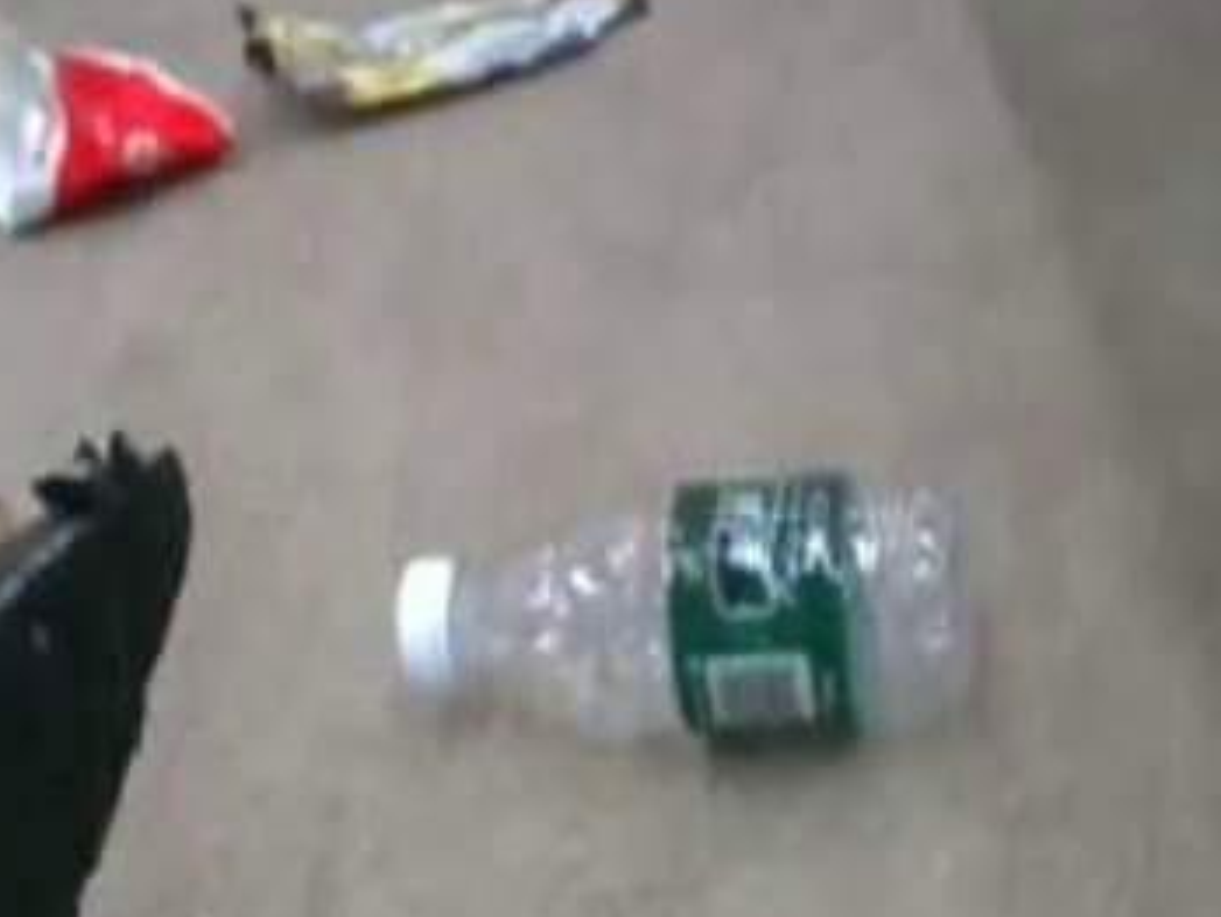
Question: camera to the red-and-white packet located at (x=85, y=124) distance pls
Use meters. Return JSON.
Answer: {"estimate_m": 0.797}

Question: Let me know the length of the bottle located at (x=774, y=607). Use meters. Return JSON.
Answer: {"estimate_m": 0.175}

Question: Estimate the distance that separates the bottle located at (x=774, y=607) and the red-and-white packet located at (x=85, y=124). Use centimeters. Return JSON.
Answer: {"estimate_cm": 46.4}

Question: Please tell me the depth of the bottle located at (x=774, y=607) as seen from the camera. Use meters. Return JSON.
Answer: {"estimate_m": 0.498}

